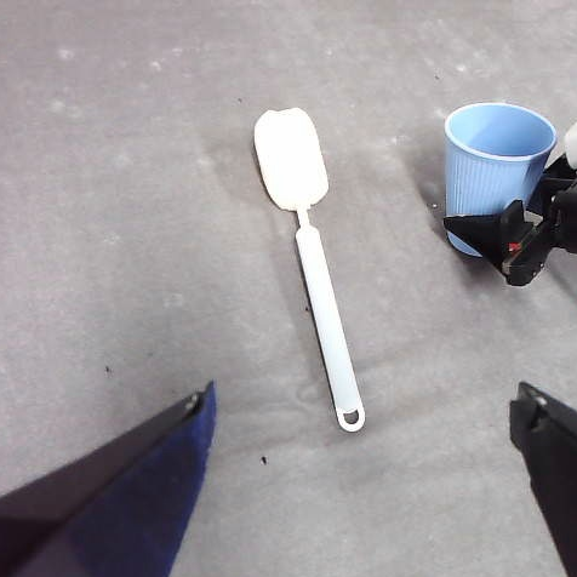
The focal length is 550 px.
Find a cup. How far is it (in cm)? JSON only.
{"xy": [500, 144], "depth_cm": 45.5}
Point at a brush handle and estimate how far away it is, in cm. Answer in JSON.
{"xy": [347, 399], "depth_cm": 39.0}
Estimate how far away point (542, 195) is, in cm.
42.0
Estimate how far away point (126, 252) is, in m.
0.43
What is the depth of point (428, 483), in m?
0.37
